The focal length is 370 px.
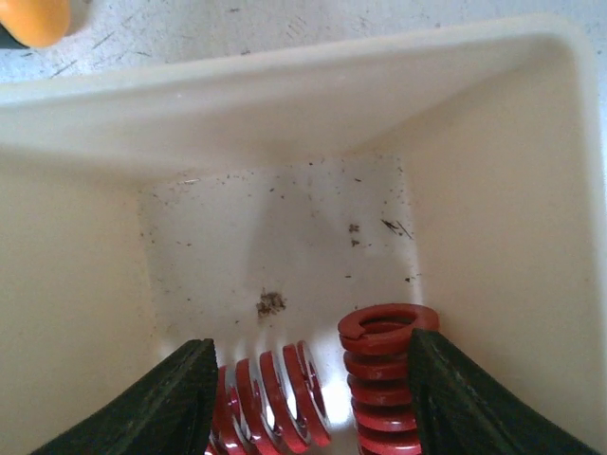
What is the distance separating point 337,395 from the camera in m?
0.125

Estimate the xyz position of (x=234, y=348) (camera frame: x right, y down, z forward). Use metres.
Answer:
(-0.022, 0.041, 0.122)

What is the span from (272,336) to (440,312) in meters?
0.055

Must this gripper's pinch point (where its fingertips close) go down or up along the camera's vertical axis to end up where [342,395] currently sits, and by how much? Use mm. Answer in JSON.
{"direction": "down", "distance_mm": 25}

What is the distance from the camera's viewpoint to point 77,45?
0.390 ft

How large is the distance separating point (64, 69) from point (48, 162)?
0.182ft

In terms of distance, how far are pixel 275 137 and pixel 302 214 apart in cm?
3.4

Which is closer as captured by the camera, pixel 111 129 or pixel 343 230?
pixel 111 129

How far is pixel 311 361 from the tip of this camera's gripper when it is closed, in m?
0.028

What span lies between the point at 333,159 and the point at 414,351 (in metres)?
0.063

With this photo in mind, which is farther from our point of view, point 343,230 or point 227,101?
point 343,230

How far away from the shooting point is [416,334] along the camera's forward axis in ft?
0.290

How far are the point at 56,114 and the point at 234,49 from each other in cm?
7.1

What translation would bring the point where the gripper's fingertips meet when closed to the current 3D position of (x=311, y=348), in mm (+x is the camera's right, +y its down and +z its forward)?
(3, 8, 28)

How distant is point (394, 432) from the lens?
4.06 inches

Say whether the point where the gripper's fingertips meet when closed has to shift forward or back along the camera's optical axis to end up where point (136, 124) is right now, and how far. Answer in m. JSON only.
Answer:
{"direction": "back", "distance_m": 0.024}

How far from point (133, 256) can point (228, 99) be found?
0.238 feet

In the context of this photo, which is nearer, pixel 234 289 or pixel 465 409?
pixel 465 409

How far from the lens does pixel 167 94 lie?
6.2 centimetres

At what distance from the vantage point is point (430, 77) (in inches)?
2.75

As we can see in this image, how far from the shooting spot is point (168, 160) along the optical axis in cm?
9.7

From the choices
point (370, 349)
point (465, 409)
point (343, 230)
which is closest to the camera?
point (465, 409)

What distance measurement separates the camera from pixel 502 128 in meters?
0.079

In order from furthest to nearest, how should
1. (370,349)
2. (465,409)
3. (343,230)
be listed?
(343,230)
(370,349)
(465,409)

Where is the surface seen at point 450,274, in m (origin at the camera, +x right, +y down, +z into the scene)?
(0.044, 0.014, 0.108)

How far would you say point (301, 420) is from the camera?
0.358ft

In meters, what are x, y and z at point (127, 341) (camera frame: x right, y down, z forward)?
(-0.053, 0.036, 0.113)
